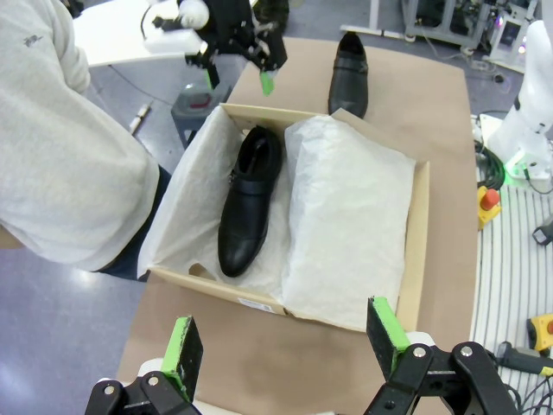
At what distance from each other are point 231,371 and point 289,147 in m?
0.405

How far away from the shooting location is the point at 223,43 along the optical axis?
325 millimetres

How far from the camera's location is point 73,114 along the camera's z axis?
45.7 centimetres

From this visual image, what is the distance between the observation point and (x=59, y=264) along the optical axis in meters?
1.680

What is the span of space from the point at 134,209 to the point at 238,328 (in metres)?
0.361

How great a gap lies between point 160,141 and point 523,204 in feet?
6.320

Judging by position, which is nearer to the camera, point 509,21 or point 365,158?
point 365,158

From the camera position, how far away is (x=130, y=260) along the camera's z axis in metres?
0.726

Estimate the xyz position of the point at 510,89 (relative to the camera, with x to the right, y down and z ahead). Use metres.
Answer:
(1.743, -0.919, 1.754)

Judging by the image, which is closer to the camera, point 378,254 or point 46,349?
point 378,254

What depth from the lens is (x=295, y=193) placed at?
0.480m

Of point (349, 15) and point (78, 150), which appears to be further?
point (349, 15)

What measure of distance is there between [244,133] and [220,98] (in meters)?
0.876

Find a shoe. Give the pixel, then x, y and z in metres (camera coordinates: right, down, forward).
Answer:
[246,201], at (-0.050, -0.018, 0.523)

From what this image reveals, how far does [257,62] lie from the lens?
0.373 m

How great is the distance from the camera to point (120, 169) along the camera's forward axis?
0.587 metres

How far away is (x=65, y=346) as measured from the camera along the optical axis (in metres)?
1.459

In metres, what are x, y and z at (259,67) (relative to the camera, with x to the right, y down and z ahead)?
(-0.022, -0.190, 0.380)
